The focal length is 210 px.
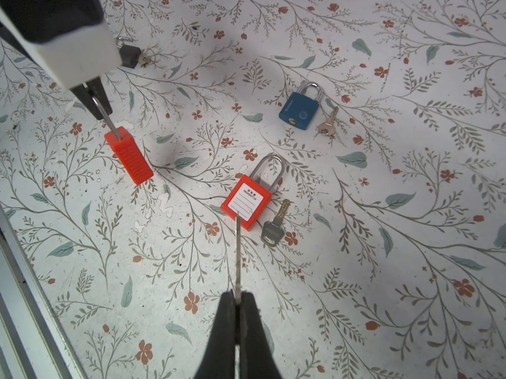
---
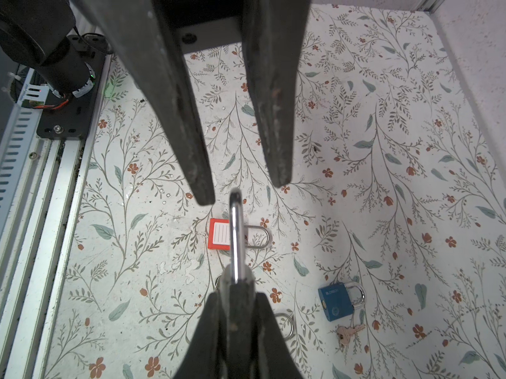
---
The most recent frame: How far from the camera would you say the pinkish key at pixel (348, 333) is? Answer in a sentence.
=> The z-distance from the camera to the pinkish key at pixel (348, 333) is 0.297 meters.
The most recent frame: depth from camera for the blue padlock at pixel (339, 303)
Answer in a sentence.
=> The blue padlock at pixel (339, 303) has a depth from the camera of 0.294 meters.
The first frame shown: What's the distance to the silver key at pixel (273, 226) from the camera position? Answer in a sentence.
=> From the look of it, the silver key at pixel (273, 226) is 0.239 meters from the camera.
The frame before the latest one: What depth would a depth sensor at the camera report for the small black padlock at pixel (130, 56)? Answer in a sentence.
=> The distance from the camera to the small black padlock at pixel (130, 56) is 0.303 meters.
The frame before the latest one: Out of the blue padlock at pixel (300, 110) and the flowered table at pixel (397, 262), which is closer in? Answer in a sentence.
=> Of the blue padlock at pixel (300, 110) and the flowered table at pixel (397, 262), the one in front from the camera's view is the flowered table.
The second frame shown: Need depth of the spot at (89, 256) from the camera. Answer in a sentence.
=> The spot at (89, 256) is at a depth of 0.273 meters.
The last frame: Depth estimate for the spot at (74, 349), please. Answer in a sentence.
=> The spot at (74, 349) sits 0.244 meters from the camera.
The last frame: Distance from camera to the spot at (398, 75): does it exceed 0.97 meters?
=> No
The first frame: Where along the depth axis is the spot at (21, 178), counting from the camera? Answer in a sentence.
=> The image puts the spot at (21, 178) at a depth of 0.271 meters.
